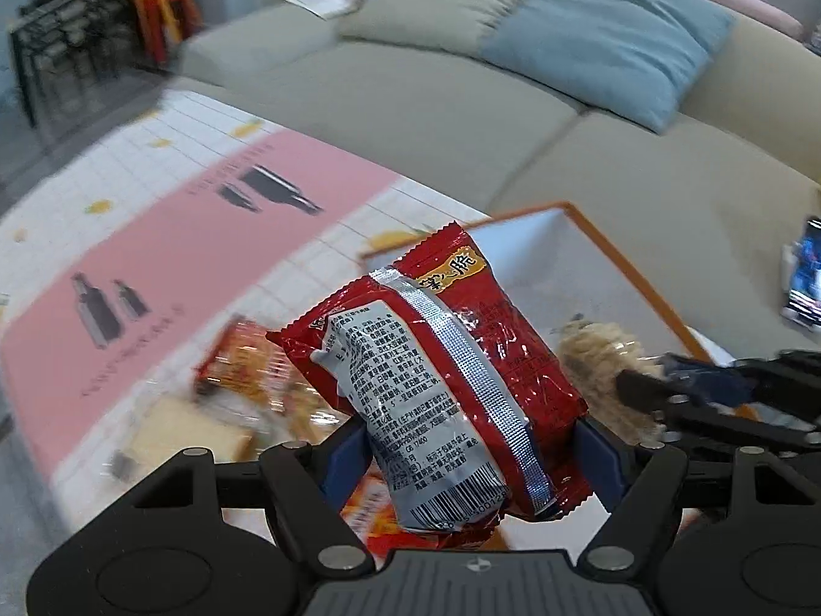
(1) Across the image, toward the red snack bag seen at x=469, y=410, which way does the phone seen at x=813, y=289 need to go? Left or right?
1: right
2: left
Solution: 2
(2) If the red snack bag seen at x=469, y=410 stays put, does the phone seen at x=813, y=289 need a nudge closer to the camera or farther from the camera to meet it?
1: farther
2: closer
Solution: 2
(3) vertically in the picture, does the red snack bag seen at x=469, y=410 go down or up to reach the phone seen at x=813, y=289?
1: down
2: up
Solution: 2
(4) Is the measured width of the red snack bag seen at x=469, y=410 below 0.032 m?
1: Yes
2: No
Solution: 2
